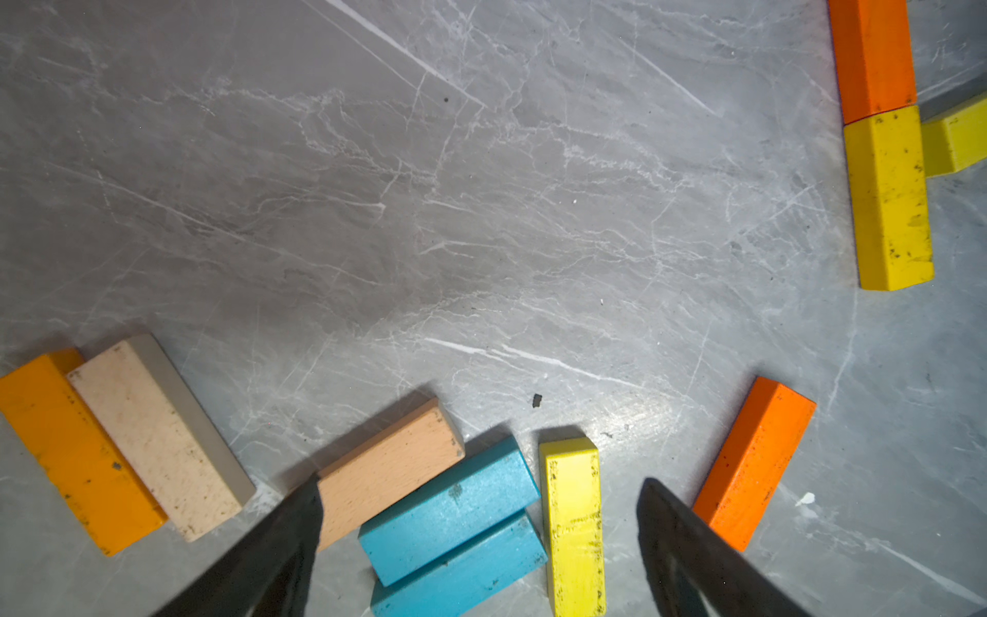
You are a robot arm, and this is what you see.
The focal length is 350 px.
What distance is the amber block at (75, 448) from the camera at? 15.2 centimetres
As viewed from the wrist camera, by how much is the yellow block at (571, 523) above or below the gripper's line? Down 9.2 centimetres
Is the pale block at (155, 433) positioned less than 30 centimetres from the arm's fingertips? Yes
lateral offset of the amber block at (75, 448) from the gripper fingers? Left 17.9 centimetres
Give the lateral move that would center the gripper on the tan block at (389, 464). Left 4.5 centimetres
